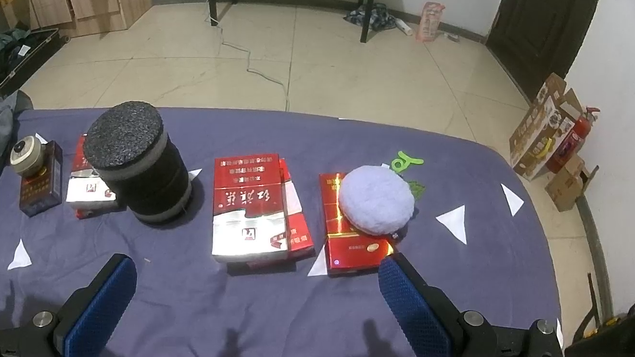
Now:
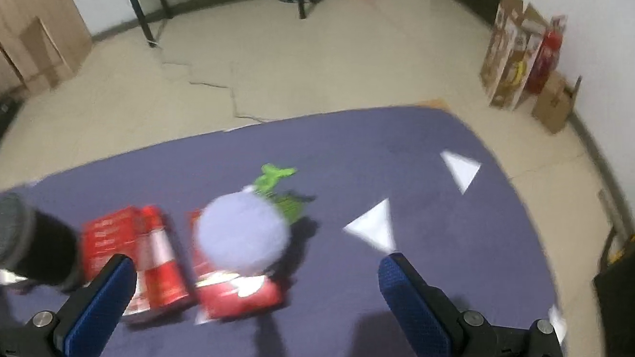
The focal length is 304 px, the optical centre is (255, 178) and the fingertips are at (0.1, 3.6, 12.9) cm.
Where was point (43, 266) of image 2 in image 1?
[150, 189]
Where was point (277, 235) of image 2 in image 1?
[410, 206]
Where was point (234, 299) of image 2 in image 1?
[360, 255]
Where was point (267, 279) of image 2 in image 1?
[387, 242]
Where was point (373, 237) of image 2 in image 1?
[454, 231]
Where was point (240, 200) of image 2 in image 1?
[382, 172]
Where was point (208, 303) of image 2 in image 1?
[333, 254]
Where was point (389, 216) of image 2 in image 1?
[464, 219]
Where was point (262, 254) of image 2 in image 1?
[398, 217]
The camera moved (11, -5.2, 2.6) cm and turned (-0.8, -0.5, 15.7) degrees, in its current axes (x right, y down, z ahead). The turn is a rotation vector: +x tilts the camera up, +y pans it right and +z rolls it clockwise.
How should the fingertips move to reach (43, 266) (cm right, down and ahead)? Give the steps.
Same point in image 1: (150, 189)
Lens distortion: too large to triangulate
Estimated depth: about 21.1 cm
Right of the camera: about -18.8 cm
Down from the camera: about 7.8 cm
From the fingertips = (right, down, depth) - fingertips = (-18.8, 7.8, 21.1) - (0.1, 3.6, 12.9) = (-18.9, 4.2, 8.2) cm
Between the fingers? no
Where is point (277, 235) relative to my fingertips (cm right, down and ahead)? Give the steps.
Same point in image 1: (410, 206)
Lens distortion: too large to triangulate
Estimated depth: about 19.4 cm
Right of the camera = (x - centre x) * depth / focal length = (277 - 255) * 19.4 / 304 = 1.4 cm
Down from the camera = (y - centre y) * depth / focal length = (235 - 178) * 19.4 / 304 = 3.6 cm
From the fingertips = (right, down, depth) - fingertips = (1.4, 3.6, 19.4) - (0.1, 3.6, 12.9) = (1.3, 0.0, 6.5) cm
Between the fingers? no
